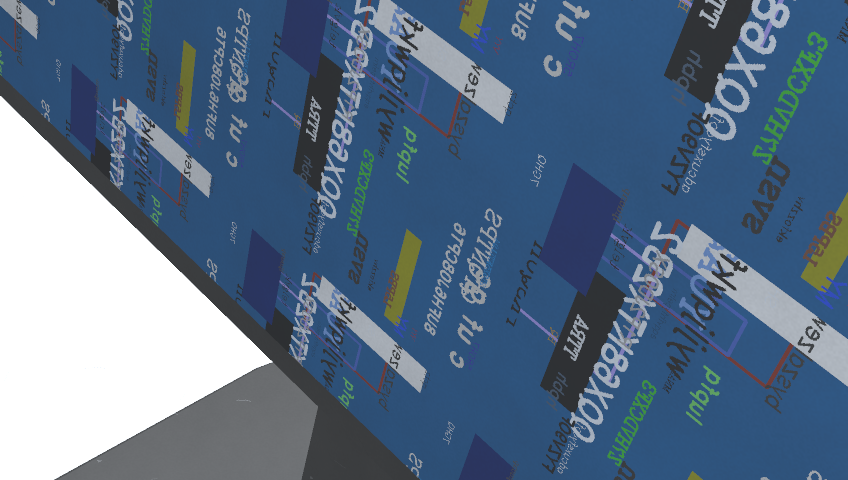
(1) Can you see whether the spot at column 111, row 333 or the spot at column 218, row 248 is farther from the camera?
Solution: the spot at column 111, row 333
(2) What's the distance from my viewpoint to the spot at column 309, row 421?
Solution: 21.3in
(3) What is the distance between the spot at column 309, row 421 and the spot at column 111, row 333, measured point to point?
Solution: 4.0in
